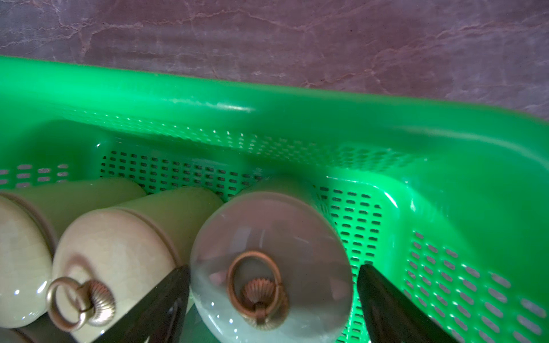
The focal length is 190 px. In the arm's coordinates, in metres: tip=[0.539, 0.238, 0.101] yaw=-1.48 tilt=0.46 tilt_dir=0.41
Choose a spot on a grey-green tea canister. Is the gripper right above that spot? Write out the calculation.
Grey-green tea canister: at (267, 234)
Spot straight below the gripper: (272, 278)
Error right in the image ≈ 0.000 m
Error up in the image ≈ 0.025 m
Image right, in the arm's axes = (cos(yaw), sin(yaw)) = (cos(-1.48), sin(-1.48)) = (0.091, -0.996)
Image up, in the arm's axes = (-sin(yaw), cos(yaw)) = (0.996, 0.091)
Move = error right · image right + error up · image up = 0.000 · (0.091, -0.996) + 0.025 · (0.996, 0.091) = (0.025, 0.002) m
New position = tip + move = (0.539, 0.238) + (0.025, 0.002) = (0.564, 0.240) m
Length of the move = √(0.025² + 0.002²) = 0.025 m
Lined up (within 0.02 m)? 0.025 ≥ 0.02, so no
